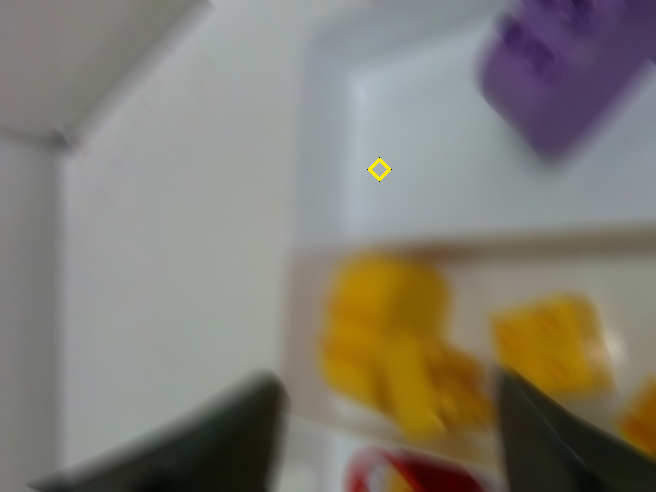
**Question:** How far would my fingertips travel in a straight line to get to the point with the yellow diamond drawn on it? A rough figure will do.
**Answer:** 15 centimeters

